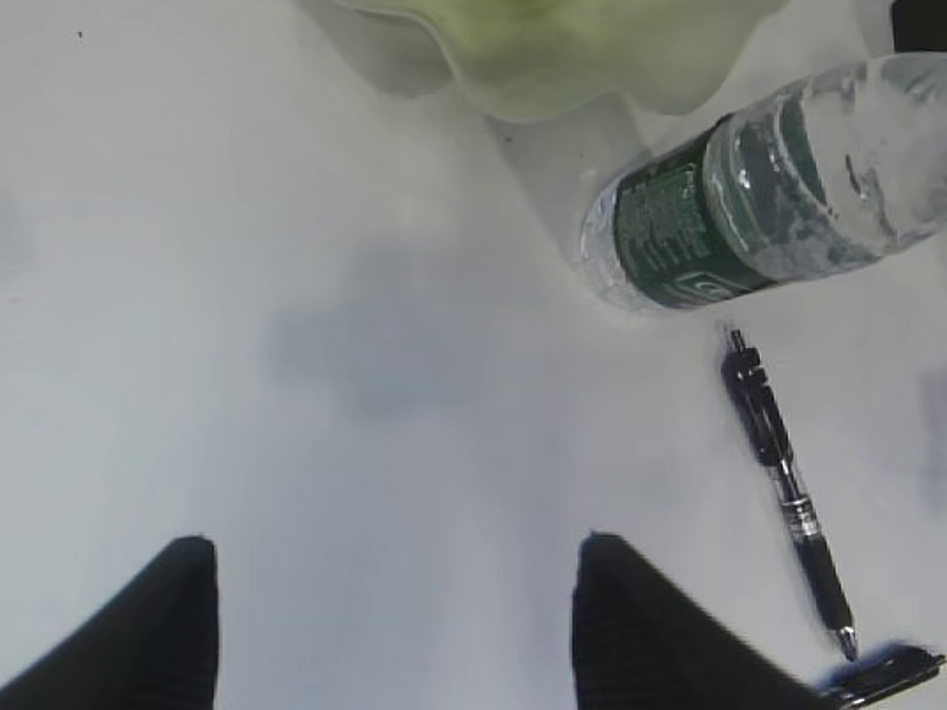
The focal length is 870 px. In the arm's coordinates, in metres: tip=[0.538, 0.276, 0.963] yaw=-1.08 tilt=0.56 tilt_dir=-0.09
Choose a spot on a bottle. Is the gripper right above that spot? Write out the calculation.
Bottle: pixel (815, 182)
Spot straight below the gripper: (210, 511)
Offset right in the picture ≈ 0.153 m
Offset up in the picture ≈ 0.099 m
Picture right, in the arm's axes = (cos(yaw), sin(yaw)) = (cos(-1.08), sin(-1.08)) = (0.471, -0.882)
Picture up, in the arm's axes = (-sin(yaw), cos(yaw)) = (0.882, 0.471)
Move = offset right * picture right + offset up * picture up = 0.153 * (0.471, -0.882) + 0.099 * (0.882, 0.471) = (0.159, -0.088) m
New position = tip + move = (0.538, 0.276) + (0.159, -0.088) = (0.697, 0.188) m
Length of the move = sqrt(0.159^2 + (-0.088)^2) = 0.182 m
Lined up (within 0.02 m)? 0.182 >= 0.02, so no
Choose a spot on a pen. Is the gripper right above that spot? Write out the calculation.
Pen: pixel (744, 377)
Spot straight below the gripper: (210, 511)
Offset right in the picture ≈ 0.218 m
Offset up in the picture ≈ 0.054 m
Picture right, in the arm's axes = (cos(yaw), sin(yaw)) = (cos(-1.08), sin(-1.08)) = (0.471, -0.882)
Picture up, in the arm's axes = (-sin(yaw), cos(yaw)) = (0.882, 0.471)
Move = offset right * picture right + offset up * picture up = 0.218 * (0.471, -0.882) + 0.054 * (0.882, 0.471) = (0.150, -0.167) m
New position = tip + move = (0.538, 0.276) + (0.150, -0.167) = (0.688, 0.109) m
Length of the move = sqrt(0.150^2 + (-0.167)^2) = 0.224 m
Lined up (within 0.02 m)? 0.224 >= 0.02, so no
